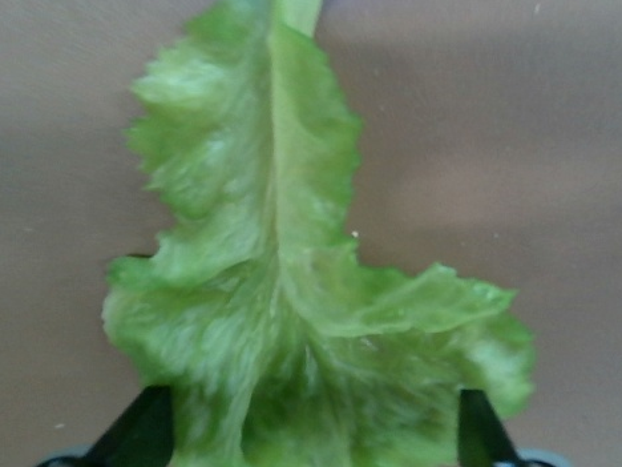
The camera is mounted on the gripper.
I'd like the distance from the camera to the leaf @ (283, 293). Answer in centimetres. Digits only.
14.1
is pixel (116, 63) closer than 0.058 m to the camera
nope
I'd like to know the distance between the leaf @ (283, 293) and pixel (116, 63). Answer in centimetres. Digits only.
7.3
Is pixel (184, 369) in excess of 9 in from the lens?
nope
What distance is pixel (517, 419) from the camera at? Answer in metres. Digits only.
0.168
